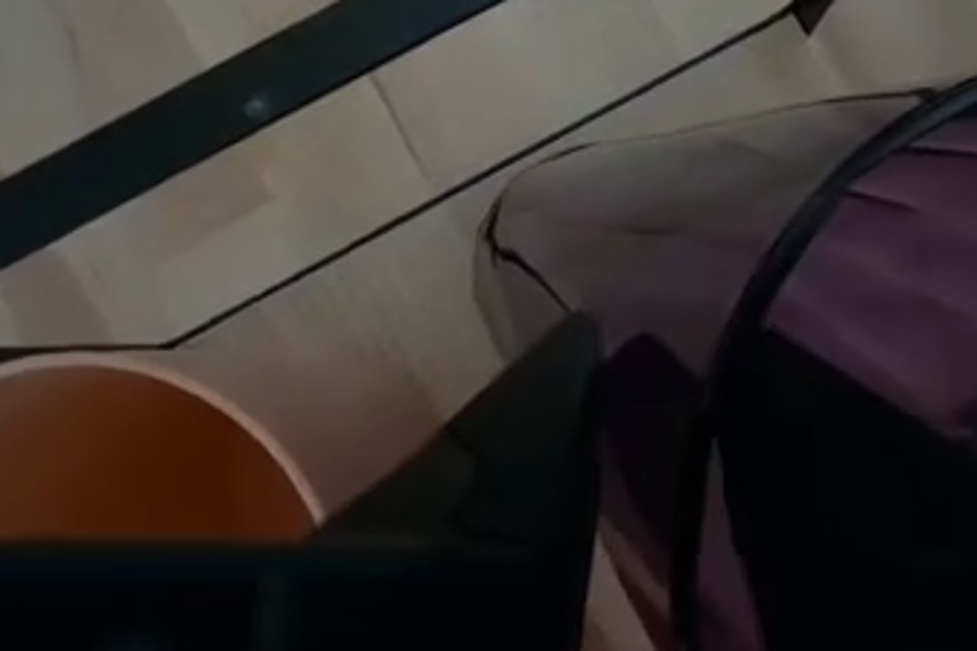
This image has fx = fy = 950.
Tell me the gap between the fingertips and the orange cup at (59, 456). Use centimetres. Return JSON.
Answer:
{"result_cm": 12}
